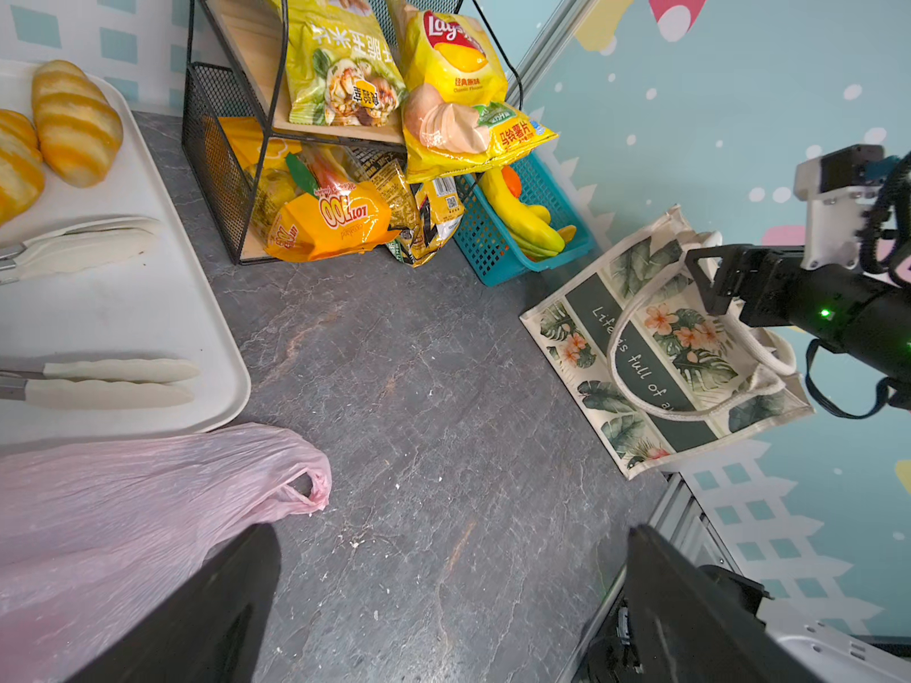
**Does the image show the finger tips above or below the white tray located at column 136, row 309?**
Below.

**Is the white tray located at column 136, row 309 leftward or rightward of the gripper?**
Left.

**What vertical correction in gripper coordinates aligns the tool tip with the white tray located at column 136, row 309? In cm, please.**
Down 4.5 centimetres.

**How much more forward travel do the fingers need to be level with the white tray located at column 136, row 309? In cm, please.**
About 24.3 centimetres.

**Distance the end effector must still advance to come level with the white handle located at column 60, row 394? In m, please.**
About 0.155 metres.

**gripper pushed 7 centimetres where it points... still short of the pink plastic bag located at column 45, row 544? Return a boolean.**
True

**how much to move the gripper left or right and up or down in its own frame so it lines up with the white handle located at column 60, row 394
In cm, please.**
Left 26.1 centimetres, then down 6.6 centimetres.

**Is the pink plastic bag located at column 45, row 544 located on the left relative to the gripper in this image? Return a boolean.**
True

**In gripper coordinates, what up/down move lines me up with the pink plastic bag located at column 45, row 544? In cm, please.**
Down 12.2 centimetres.

